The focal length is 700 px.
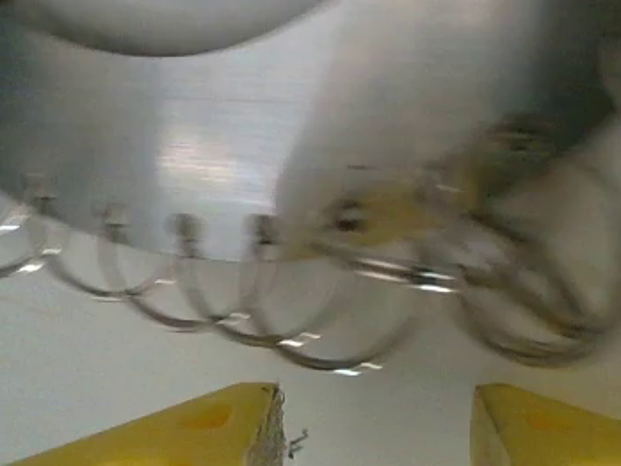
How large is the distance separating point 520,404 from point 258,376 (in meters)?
0.044

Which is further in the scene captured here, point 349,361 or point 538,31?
point 349,361

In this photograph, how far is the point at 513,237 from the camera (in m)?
0.082

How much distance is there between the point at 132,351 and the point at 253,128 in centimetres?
5.2

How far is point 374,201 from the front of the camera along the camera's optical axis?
0.087m

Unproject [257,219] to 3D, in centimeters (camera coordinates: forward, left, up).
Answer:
(9.6, 0.7, 0.2)

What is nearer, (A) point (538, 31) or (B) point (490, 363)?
(A) point (538, 31)

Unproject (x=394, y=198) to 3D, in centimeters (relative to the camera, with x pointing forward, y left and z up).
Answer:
(8.5, -1.0, 0.4)

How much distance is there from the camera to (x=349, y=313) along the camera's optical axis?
3.87 inches

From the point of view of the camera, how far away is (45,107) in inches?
3.96

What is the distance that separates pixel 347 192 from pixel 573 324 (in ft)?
0.106

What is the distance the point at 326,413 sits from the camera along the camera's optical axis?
111 millimetres

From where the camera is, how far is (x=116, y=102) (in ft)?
0.312

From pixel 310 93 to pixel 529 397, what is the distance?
45mm

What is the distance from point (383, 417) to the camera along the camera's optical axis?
0.106m

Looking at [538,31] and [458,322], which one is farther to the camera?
[458,322]

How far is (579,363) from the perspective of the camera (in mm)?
88
